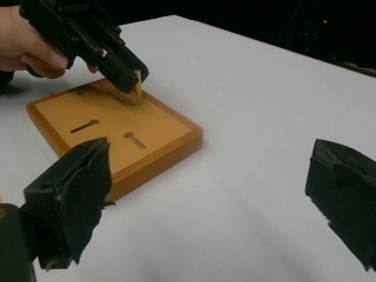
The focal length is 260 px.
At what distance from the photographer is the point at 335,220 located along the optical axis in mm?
82

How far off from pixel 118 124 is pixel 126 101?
0.144 feet

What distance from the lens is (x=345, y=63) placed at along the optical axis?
1556 millimetres

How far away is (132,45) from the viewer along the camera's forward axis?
50.2 cm

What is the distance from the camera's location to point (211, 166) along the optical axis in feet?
0.807

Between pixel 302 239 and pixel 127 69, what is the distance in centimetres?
21.3

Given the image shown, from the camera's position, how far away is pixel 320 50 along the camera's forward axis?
5.687 ft

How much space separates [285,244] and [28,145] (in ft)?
0.854

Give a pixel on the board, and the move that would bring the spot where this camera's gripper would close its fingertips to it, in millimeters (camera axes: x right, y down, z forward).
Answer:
(110,118), offset (-88, -31, 155)

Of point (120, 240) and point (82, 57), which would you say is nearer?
point (120, 240)

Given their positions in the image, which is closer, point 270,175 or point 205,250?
point 205,250

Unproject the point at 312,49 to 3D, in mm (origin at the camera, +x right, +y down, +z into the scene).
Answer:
(895, -653, 1837)

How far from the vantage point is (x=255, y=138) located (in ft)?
0.917

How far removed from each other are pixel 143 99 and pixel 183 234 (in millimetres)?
169

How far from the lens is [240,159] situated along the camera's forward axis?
255mm

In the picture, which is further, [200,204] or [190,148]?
[190,148]

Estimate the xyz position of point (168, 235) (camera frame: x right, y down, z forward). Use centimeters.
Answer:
(-1.4, 7.0, 18.9)

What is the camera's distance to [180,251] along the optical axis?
0.589 ft
